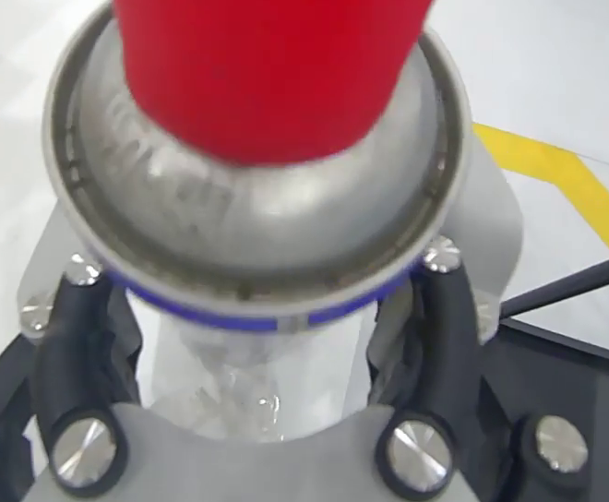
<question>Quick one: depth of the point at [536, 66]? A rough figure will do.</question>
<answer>1.09 m</answer>
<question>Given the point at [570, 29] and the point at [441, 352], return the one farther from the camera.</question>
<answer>The point at [570, 29]</answer>
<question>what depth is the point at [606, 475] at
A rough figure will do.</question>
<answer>0.70 m</answer>
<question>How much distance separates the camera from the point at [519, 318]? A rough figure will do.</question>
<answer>0.85 m</answer>
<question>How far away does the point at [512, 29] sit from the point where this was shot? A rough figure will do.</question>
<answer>1.12 m</answer>
